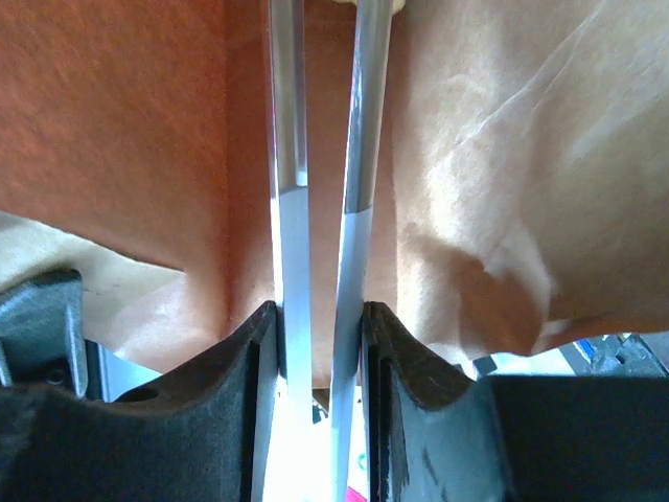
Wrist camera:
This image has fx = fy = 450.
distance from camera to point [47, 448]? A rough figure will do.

3 cm

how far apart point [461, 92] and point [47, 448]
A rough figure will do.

18 cm

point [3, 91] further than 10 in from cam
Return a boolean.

false

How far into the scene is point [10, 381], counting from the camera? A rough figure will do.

16 cm

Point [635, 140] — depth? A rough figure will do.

14 cm

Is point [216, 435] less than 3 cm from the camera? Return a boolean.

false

